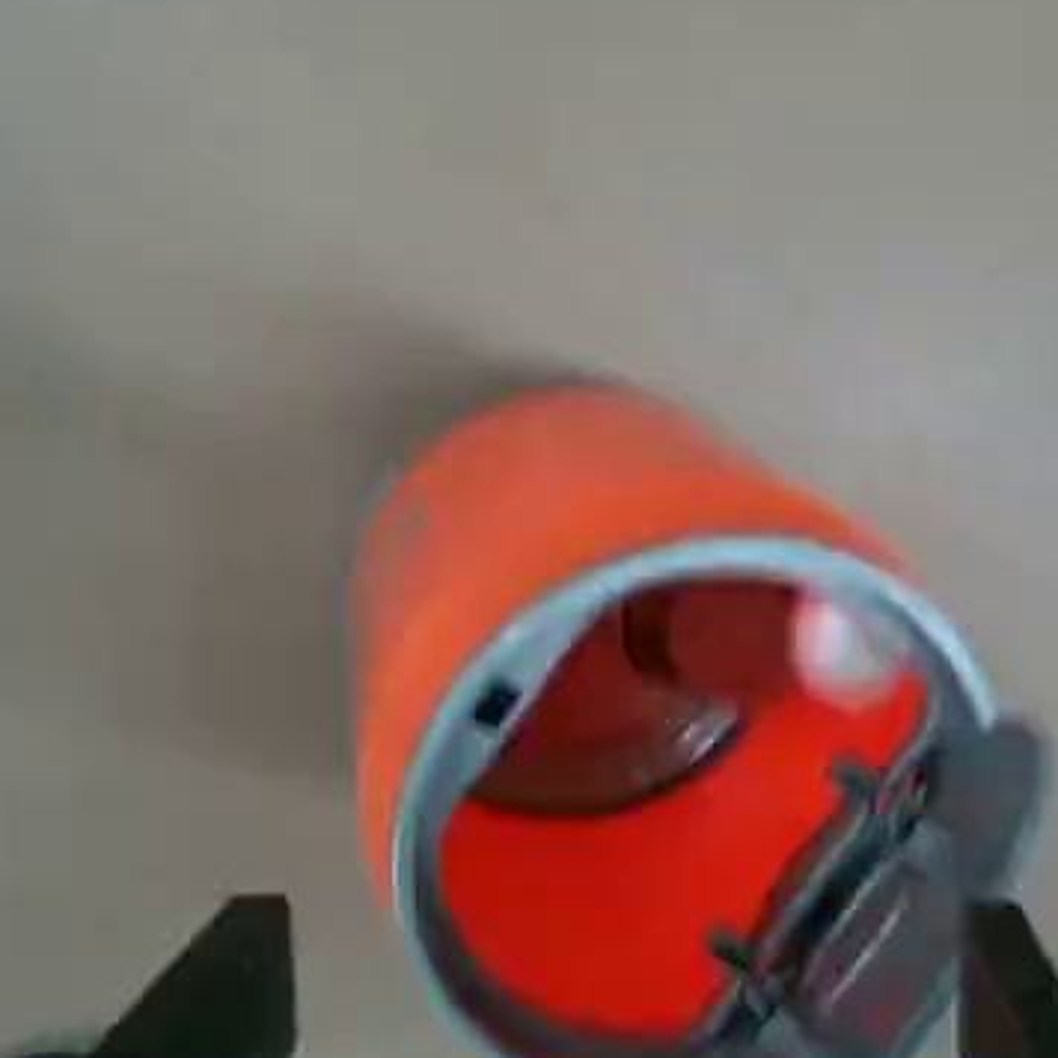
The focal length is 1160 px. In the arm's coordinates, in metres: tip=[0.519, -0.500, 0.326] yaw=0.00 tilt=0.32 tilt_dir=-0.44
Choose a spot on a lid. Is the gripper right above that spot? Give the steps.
Lid: pixel (851, 973)
Going straight down, the gripper lands at: (530, 664)
Offset right in the image ≈ 0.062 m
Offset up in the image ≈ -0.066 m
Image right, in the arm's axes = (cos(yaw), sin(yaw)) = (cos(0.00), sin(0.00)) = (1.000, 0.000)
Image up, in the arm's axes = (-sin(yaw), cos(yaw)) = (0.000, 1.000)
Move = offset right * image right + offset up * image up = 0.062 * (1.000, 0.000) + (-0.066) * (0.000, 1.000) = (0.062, -0.066) m
Goal = tip + move = (0.519, -0.500) + (0.062, -0.066) = (0.581, -0.566) m
Length of the move = sqrt(0.062^2 + (-0.066)^2) = 0.091 m
Lined up (within 0.02 m)? 0.091 >= 0.02, so no
